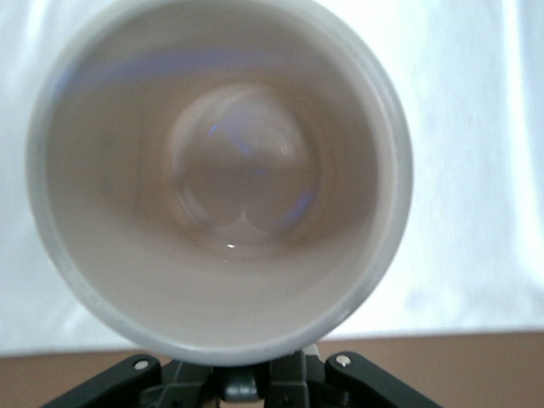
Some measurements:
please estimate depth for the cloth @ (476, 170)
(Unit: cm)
24.2 cm
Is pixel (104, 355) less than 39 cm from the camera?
yes
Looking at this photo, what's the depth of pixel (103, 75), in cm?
9.7 cm
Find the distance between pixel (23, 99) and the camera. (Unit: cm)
24.5 cm
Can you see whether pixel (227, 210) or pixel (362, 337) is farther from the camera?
pixel (362, 337)
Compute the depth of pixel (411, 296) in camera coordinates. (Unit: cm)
23.8 cm
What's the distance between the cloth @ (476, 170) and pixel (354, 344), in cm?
15.7 cm
